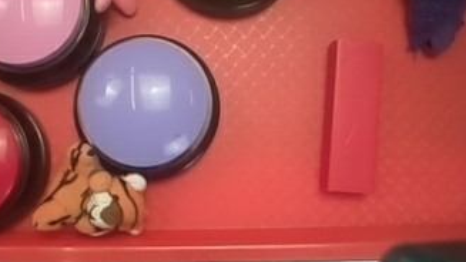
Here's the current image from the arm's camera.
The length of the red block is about 9 cm.
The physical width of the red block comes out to 3 cm.
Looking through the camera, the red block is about 28 cm away.
